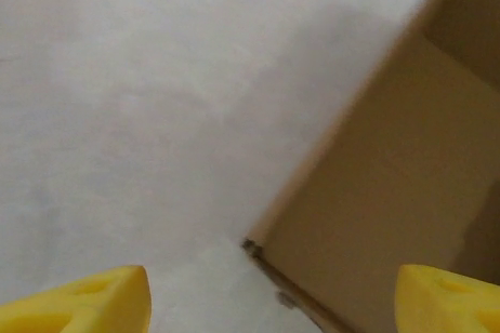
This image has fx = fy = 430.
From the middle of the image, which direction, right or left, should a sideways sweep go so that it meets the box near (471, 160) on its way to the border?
Right

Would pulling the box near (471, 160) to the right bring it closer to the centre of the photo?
No

